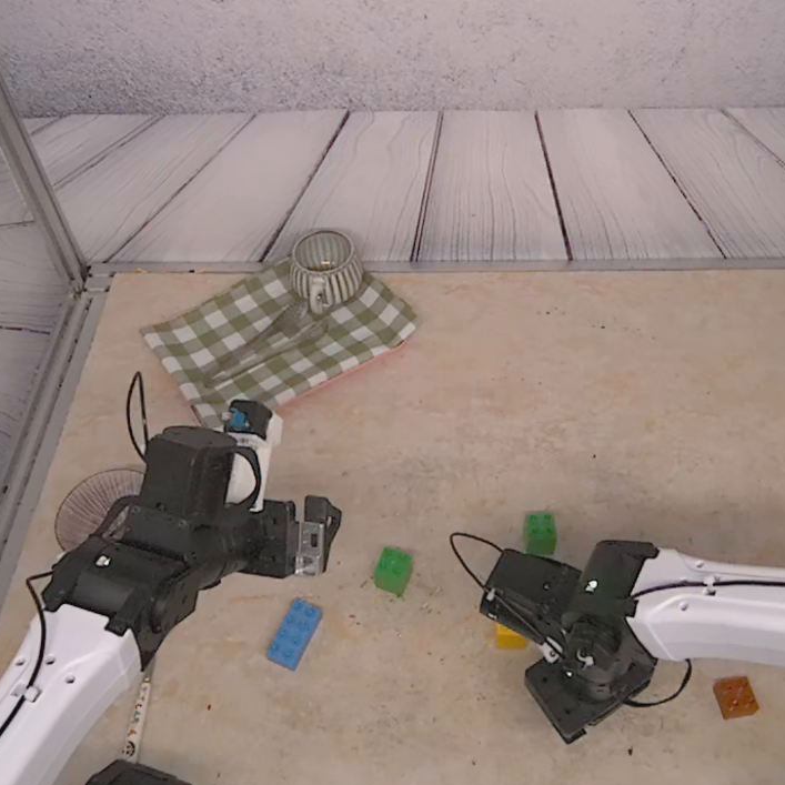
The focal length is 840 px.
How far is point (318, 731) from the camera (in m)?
0.83
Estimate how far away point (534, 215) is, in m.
1.21
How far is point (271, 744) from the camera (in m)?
0.82
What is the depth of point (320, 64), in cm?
103.5
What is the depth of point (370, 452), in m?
1.03
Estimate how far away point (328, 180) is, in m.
1.16
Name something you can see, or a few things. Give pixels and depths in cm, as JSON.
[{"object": "orange lego brick", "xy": [734, 696], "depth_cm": 82.7}, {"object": "green lego brick loose", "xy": [392, 567], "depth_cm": 90.0}, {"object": "striped ceramic cup", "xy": [326, 272], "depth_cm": 113.1}]
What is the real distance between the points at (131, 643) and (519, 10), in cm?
78.6
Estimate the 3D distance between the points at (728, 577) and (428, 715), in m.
0.41
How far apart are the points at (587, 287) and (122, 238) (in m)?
0.69
